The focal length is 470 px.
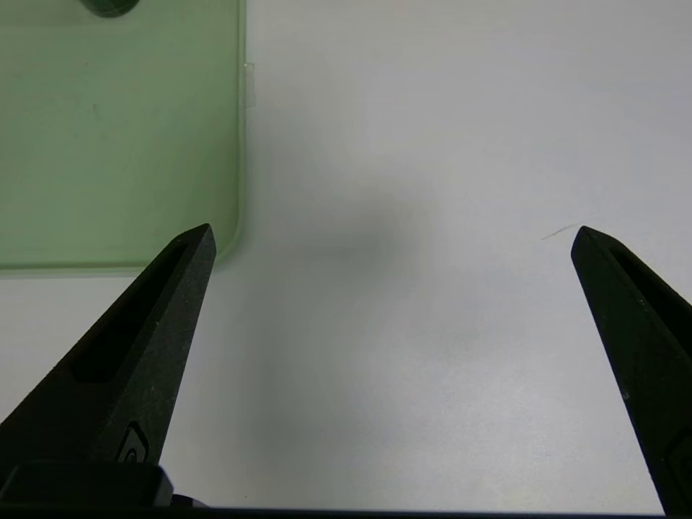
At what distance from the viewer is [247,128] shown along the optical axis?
1.032 feet

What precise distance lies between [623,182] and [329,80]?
199 millimetres

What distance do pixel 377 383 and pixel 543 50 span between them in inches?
9.42

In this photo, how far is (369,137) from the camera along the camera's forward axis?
1.005 ft

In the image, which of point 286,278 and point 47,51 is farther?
point 47,51

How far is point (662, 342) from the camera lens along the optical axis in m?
0.079

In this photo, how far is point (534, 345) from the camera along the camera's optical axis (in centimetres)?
28.5

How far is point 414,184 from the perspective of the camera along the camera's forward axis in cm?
30.1

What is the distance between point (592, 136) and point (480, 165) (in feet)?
0.237

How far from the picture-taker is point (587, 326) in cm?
28.3

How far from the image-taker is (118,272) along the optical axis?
31.3 cm

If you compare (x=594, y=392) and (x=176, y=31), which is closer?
(x=594, y=392)

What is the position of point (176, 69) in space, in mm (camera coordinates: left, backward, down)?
(116, -321, -130)

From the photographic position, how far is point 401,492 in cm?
28.5

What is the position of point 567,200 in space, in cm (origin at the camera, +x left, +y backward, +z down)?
(-13.9, -29.1, -3.7)

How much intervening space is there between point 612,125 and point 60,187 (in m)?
0.366

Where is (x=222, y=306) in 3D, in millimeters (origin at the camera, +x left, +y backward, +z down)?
(81, -306, 31)

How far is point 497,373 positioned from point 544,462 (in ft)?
0.196

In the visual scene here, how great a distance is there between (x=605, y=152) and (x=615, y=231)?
0.164 feet

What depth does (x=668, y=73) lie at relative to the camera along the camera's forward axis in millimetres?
292

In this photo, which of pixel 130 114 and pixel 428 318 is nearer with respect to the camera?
pixel 428 318
